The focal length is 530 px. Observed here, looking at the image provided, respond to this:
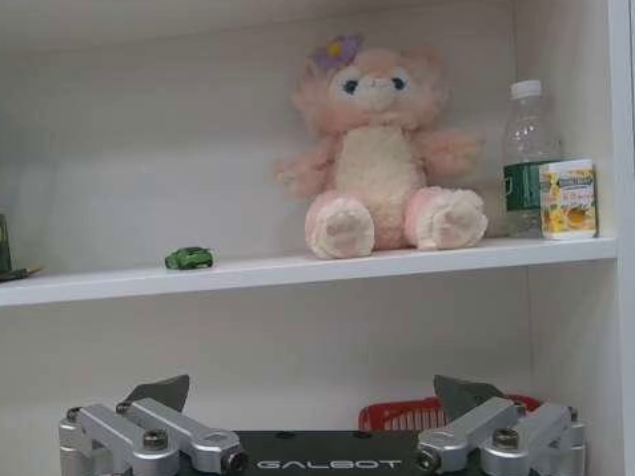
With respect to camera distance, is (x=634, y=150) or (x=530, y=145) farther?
(x=530, y=145)

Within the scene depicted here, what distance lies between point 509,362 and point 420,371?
12.7 cm

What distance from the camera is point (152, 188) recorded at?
0.764 meters

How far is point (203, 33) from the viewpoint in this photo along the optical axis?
2.466 ft

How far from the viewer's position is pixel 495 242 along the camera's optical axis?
1.960 ft

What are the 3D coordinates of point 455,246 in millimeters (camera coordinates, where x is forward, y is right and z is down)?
(546, 141, 10)

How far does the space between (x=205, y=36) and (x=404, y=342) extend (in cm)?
52.3

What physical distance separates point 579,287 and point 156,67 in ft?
2.056

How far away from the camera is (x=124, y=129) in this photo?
2.500ft

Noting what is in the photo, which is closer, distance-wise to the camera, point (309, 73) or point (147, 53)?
point (309, 73)

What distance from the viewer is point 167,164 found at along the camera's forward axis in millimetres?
762

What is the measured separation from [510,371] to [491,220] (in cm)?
23.0

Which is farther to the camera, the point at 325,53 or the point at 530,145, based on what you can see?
the point at 325,53

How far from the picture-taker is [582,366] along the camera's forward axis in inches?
23.74

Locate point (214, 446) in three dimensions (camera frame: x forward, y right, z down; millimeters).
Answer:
(141, -28, 58)

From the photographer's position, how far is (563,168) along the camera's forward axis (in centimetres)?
54.5

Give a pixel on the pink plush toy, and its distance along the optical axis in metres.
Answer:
[380,153], 0.621 metres

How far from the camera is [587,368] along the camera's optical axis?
0.589 m
